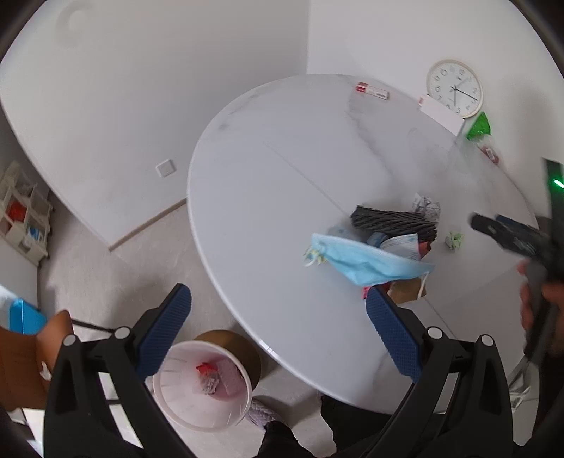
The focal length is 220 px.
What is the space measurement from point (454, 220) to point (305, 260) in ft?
1.15

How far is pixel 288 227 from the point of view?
0.36 metres

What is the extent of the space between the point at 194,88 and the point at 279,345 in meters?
1.10

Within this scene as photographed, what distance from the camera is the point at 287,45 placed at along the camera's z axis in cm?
90.8

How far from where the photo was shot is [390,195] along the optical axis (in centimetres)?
39.5

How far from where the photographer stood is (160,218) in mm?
1290

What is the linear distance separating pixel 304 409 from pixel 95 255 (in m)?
1.61

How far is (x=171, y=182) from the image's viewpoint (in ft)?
3.87

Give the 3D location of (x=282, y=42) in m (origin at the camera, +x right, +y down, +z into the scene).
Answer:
(0.021, -1.036, 0.876)

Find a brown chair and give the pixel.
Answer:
[25, 363]

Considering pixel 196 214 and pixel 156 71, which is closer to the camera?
pixel 196 214

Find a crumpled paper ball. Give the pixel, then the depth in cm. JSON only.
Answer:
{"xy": [427, 205], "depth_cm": 36.9}

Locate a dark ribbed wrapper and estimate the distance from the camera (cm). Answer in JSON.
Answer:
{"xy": [391, 220], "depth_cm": 29.2}

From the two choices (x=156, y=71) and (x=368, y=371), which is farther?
(x=156, y=71)

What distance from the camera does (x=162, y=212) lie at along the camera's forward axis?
4.191ft

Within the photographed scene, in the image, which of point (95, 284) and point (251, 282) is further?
point (95, 284)

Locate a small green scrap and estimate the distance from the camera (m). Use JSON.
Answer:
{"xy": [454, 240], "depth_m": 0.331}

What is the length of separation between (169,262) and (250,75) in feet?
3.74

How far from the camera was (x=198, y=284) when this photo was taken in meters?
1.06

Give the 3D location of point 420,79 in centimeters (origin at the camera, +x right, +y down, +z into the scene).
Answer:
(62.0, -65.6, 62.5)

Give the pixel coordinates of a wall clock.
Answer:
[455, 87]

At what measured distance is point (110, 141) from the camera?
74.4 cm

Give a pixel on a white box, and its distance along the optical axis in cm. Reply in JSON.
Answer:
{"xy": [441, 115], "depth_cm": 58.7}
